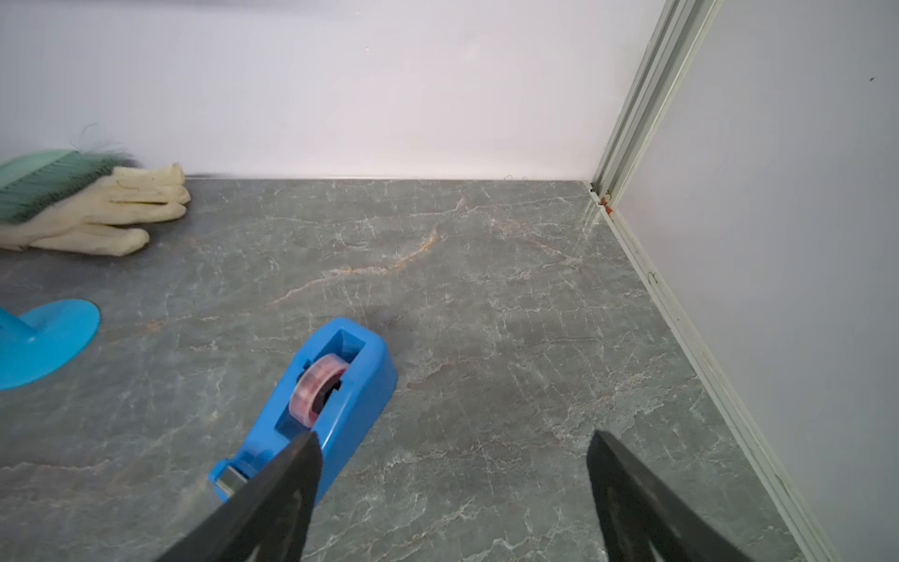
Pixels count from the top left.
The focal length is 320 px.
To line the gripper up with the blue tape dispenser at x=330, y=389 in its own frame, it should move 0.077 m to the left and 0.061 m down.
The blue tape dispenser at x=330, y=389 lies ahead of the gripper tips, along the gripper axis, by 0.083 m.
